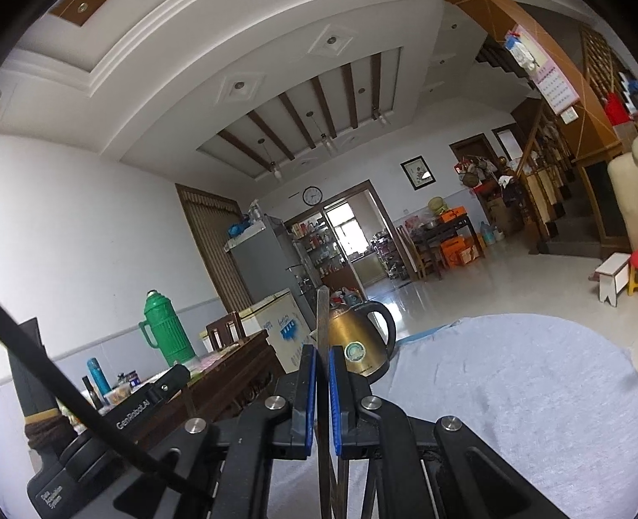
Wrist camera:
Q1. What distance separates the similar metal strip near (x=323, y=320) from the surface at (x=524, y=184) in m?
A1. roughly 3.23 m

Q2. How far away does the similar metal strip near (x=323, y=320) sit from the point where this was shot in m?
A2. roughly 0.12 m

Q3. What's the camera's distance to the surface at (x=364, y=276) in m?
A3. roughly 5.20 m

Q4. Camera distance of the surface at (x=125, y=290) in m?
A4. roughly 1.44 m

Q5. Can you tell how far the surface at (x=267, y=105) is from the camera in m?
A5. roughly 2.51 m

Q6. Check which of the surface at (x=237, y=171) and the surface at (x=524, y=184) is farther from the camera.
A6. the surface at (x=237, y=171)

Q7. Can you tell how far the surface at (x=398, y=274) is from the camera in m?
A7. roughly 4.90 m

